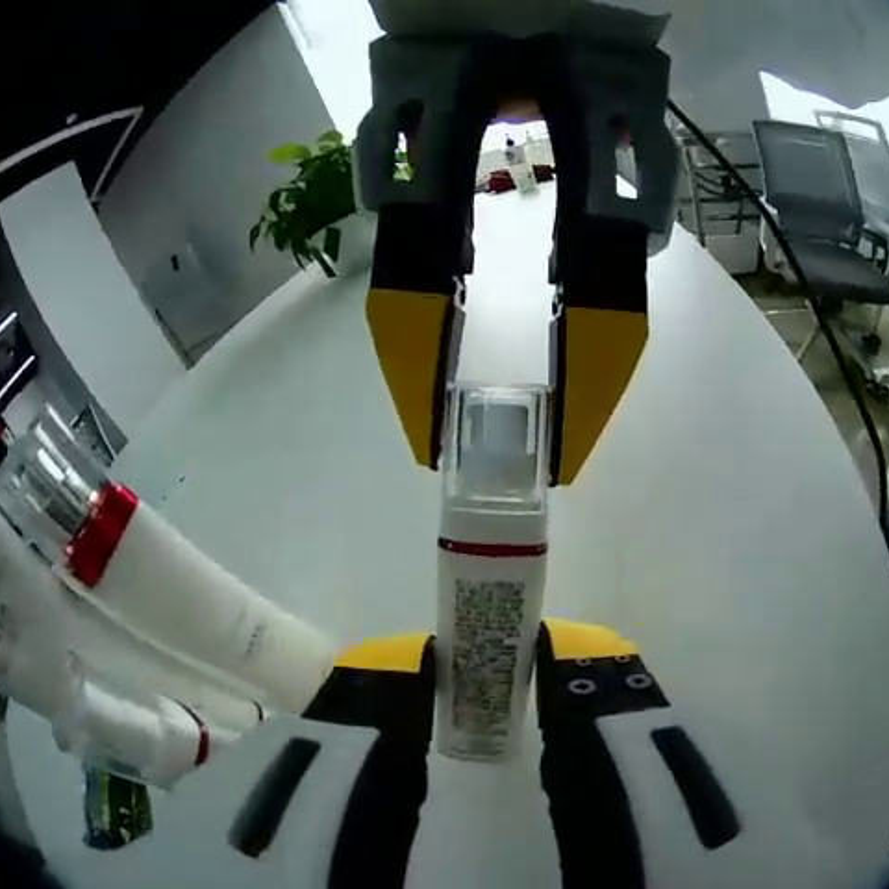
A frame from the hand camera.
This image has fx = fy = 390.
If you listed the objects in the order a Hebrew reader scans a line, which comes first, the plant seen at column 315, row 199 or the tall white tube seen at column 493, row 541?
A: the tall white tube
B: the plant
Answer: A
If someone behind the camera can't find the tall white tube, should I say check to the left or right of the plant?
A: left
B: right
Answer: B
